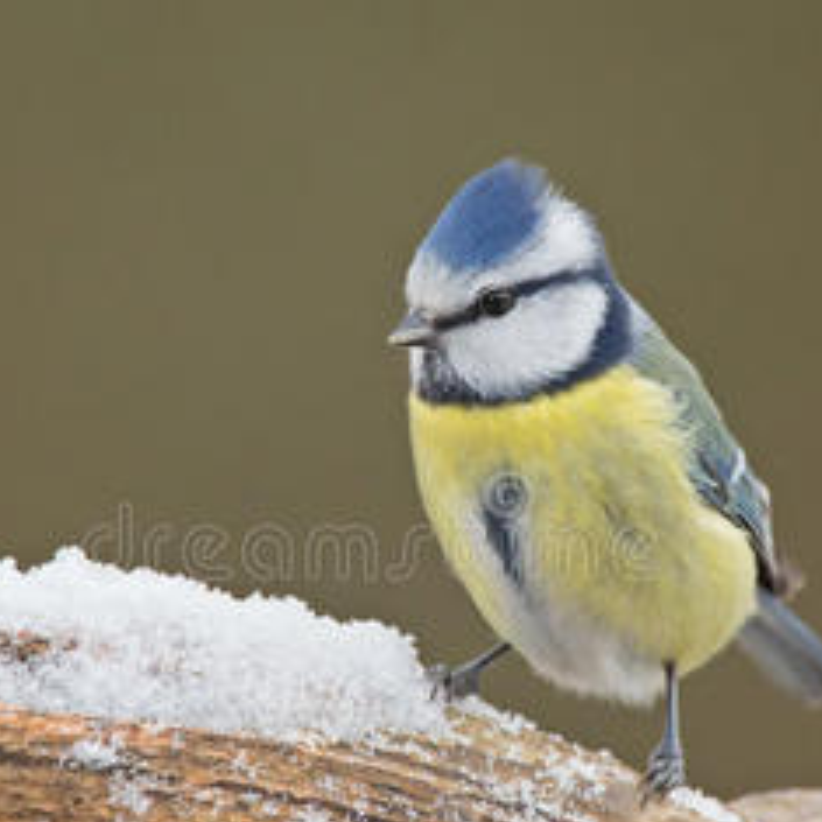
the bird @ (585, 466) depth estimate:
32.5cm
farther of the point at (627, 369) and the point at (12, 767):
the point at (627, 369)
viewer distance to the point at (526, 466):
32.5cm
